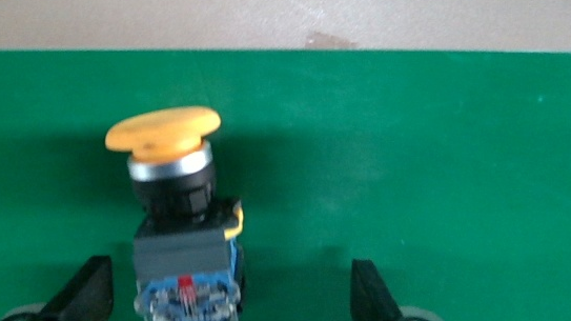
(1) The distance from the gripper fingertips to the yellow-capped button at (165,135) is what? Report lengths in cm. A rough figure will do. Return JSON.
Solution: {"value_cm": 7}
